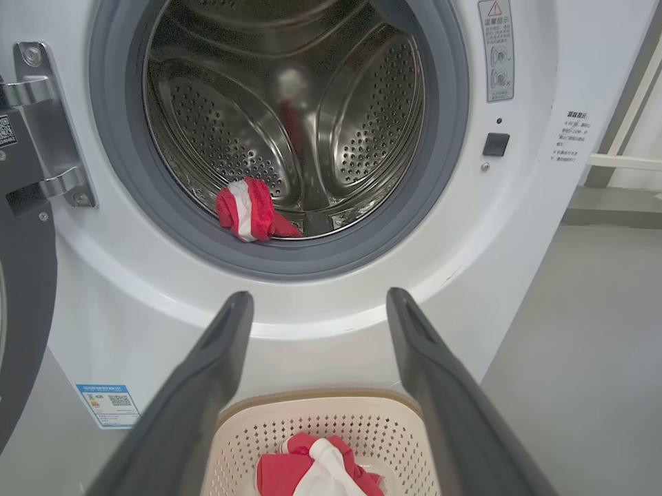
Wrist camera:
[INFO] measured depth of the point at x=500, y=220: 13.5 in
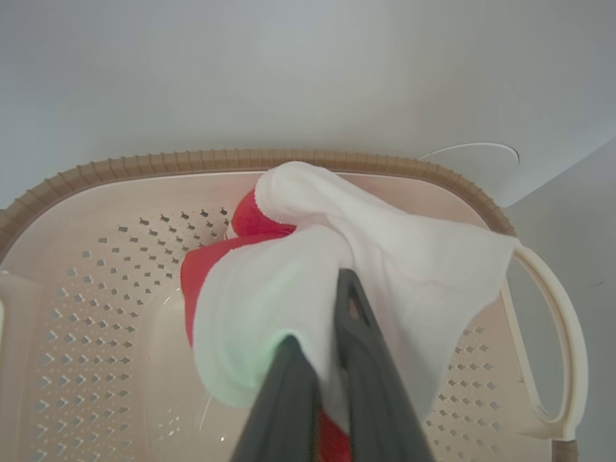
[INFO] measured depth of the point at x=101, y=238: 7.8 in
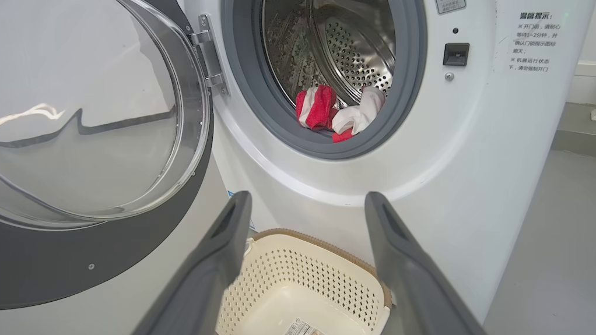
[INFO] measured depth of the point at x=420, y=153: 13.4 in
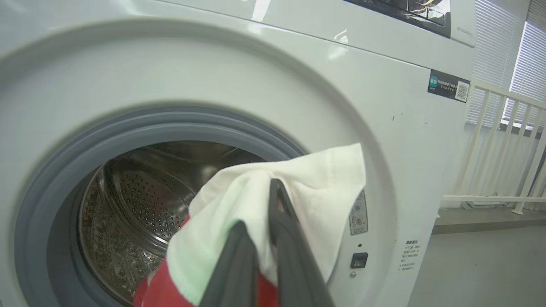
[INFO] measured depth of the point at x=494, y=121: 51.5 in
